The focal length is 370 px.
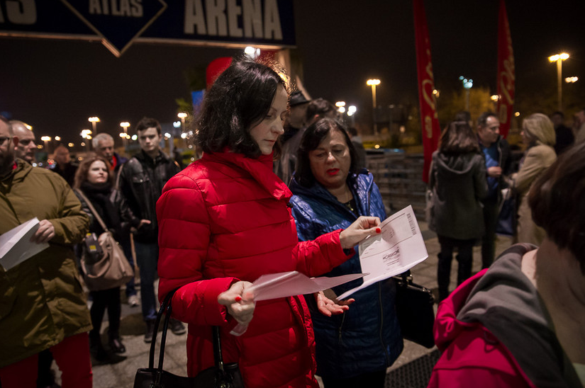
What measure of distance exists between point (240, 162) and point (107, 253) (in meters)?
2.75

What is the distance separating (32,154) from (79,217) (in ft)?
7.07

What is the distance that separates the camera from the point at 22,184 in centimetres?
242

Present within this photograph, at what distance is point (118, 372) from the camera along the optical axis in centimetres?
351

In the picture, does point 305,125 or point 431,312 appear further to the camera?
point 305,125

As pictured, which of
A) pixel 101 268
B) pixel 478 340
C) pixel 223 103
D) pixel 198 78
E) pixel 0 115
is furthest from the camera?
pixel 198 78

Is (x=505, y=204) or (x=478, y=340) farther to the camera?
(x=505, y=204)

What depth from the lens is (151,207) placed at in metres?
4.21

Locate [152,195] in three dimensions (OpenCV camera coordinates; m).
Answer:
(-1.55, 0.02, 4.21)

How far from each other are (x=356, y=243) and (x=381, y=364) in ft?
2.45

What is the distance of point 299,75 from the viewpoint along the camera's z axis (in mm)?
8186

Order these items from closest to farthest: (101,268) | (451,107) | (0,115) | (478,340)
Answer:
1. (478,340)
2. (0,115)
3. (101,268)
4. (451,107)

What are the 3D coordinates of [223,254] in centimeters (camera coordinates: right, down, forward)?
(-26, 23, 142)

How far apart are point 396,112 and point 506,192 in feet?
128

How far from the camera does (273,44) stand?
7.30m

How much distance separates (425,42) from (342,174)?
17.8 ft

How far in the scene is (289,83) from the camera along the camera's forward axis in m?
1.67

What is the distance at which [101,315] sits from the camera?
3812mm

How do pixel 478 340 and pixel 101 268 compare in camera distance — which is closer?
pixel 478 340

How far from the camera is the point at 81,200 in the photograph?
3740mm

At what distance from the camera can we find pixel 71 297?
251 cm

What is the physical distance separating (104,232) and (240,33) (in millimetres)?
4682

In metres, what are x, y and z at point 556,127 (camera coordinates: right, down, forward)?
(6.21, -1.56, 8.60)
